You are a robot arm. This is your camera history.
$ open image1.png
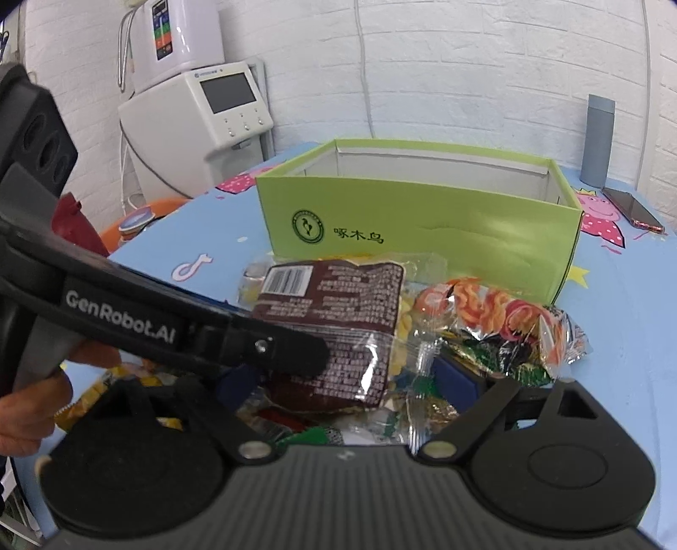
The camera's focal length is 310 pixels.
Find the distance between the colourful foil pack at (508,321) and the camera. approx. 14.9 cm
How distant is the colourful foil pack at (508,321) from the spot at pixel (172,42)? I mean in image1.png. approx. 90.0 cm
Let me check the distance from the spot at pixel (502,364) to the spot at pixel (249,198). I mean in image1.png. approx. 47.4 cm
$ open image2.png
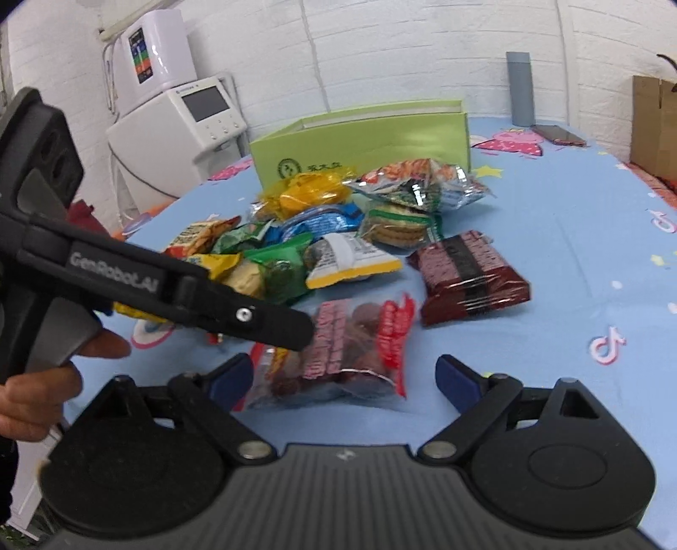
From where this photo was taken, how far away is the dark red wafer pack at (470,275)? approx. 18.6 cm
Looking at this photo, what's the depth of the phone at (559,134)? approx. 48.9 cm
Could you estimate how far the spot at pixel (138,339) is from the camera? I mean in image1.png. approx. 7.0 cm
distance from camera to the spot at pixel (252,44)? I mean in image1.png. approx. 68.2 cm
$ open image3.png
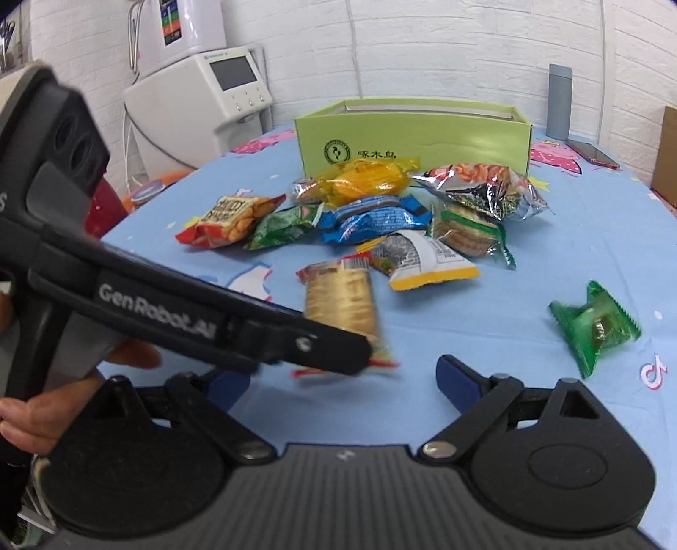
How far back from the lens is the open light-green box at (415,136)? approx. 32.5 cm
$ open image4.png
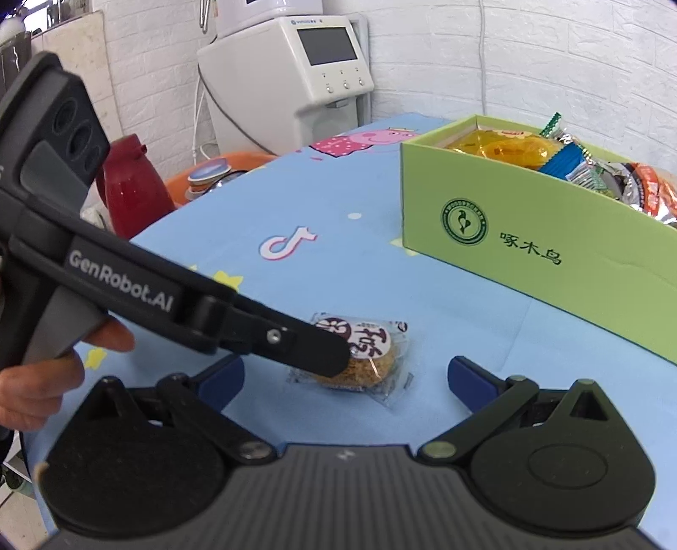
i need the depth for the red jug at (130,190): approx. 44.2 cm
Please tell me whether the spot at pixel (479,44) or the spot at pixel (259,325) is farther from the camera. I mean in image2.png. the spot at pixel (479,44)
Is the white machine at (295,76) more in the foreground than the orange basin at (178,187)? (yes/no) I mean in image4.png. yes
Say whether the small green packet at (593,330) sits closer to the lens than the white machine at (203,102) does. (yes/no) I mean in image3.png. yes
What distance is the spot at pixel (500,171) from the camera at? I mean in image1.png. approx. 32.6 cm
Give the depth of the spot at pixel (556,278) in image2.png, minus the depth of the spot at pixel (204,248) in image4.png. -9.5 cm
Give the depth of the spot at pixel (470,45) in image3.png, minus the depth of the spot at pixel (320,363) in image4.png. 46.6 cm
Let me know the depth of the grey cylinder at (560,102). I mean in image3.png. approx. 51.6 cm
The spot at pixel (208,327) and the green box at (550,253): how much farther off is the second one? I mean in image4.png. approx. 10.1 cm
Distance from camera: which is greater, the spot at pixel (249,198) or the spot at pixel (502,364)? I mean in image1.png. the spot at pixel (249,198)
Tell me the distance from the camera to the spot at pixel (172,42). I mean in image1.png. approx. 52.6 cm
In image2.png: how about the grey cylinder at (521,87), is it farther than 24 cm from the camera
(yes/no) yes
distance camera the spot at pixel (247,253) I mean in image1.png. approx. 35.2 cm
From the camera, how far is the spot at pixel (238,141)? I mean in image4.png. approx. 80.6 cm
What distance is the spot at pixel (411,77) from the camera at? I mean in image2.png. approx. 69.7 cm
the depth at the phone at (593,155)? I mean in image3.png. approx. 46.0 cm
